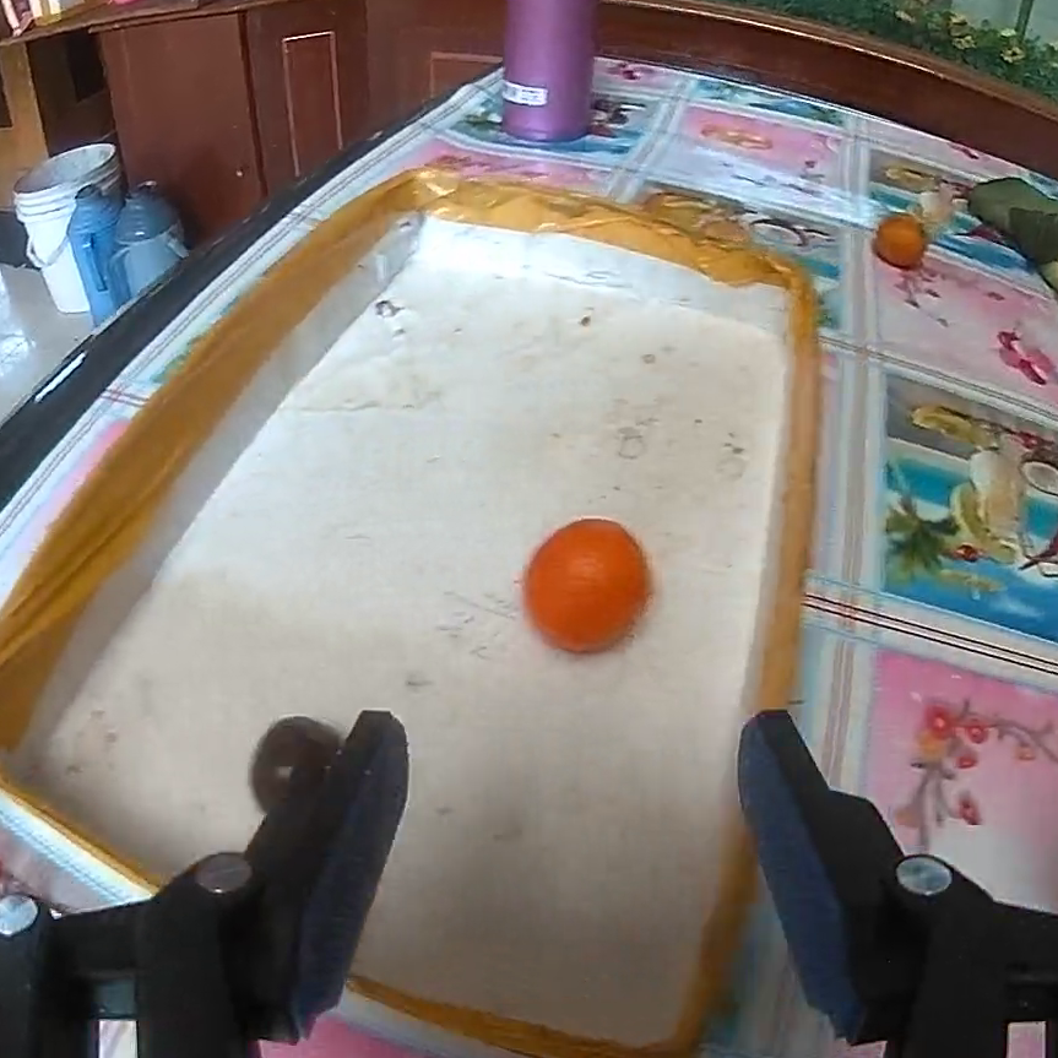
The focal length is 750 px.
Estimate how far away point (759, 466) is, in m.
0.261
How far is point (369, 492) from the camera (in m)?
0.240
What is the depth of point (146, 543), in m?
0.205
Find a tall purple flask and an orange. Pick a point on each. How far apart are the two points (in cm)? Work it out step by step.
Tall purple flask: pixel (564, 38), depth ≈ 41.2 cm
Orange: pixel (591, 569), depth ≈ 18.8 cm
Gap in the image plane ≈ 32.8 cm
Depth gap = 41.2 − 18.8 = 22.4 cm
Distance = √(gap in the image plane² + depth gap²) = √(32.8² + 22.4²) = 39.7 cm
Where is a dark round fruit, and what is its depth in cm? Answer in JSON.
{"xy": [291, 758], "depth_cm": 15.8}
